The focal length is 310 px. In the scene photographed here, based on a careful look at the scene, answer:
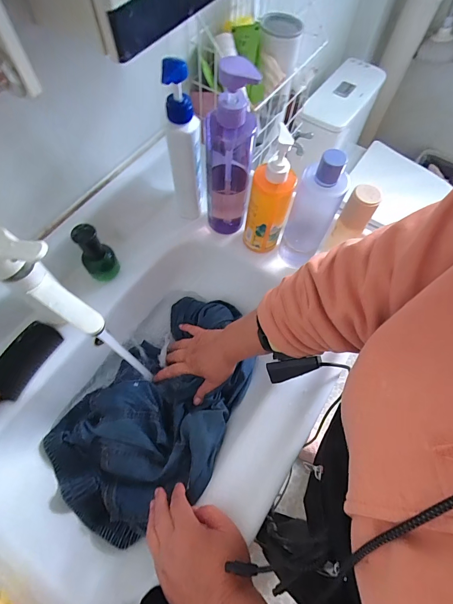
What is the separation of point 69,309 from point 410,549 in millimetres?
383

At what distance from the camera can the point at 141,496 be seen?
0.41 metres

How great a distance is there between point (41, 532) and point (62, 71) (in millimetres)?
590

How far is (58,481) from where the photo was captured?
0.46m

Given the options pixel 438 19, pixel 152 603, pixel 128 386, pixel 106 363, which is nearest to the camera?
pixel 152 603

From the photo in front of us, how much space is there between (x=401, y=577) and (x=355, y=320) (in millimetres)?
191

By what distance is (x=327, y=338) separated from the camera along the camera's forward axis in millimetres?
347

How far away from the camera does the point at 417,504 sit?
0.624 ft

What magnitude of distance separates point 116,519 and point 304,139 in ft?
3.22

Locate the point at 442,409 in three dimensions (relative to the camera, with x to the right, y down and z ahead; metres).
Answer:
(0.139, 0.069, 0.201)

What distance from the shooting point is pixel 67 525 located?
1.383ft

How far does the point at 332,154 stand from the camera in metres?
0.38

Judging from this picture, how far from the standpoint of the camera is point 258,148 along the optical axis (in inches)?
26.02

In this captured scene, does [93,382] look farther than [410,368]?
Yes

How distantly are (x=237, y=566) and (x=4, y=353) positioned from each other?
1.373 ft

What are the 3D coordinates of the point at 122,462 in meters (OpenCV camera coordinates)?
(-0.144, 0.222, 0.431)

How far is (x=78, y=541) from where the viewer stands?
1.348 feet

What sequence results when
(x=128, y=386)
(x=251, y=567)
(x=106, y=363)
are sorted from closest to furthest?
(x=251, y=567) < (x=128, y=386) < (x=106, y=363)

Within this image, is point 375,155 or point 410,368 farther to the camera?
point 375,155

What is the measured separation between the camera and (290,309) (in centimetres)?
36.2

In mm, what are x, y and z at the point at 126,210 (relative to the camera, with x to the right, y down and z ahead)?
(-171, -158, 536)

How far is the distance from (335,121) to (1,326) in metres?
1.14

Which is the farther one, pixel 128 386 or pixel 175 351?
pixel 175 351
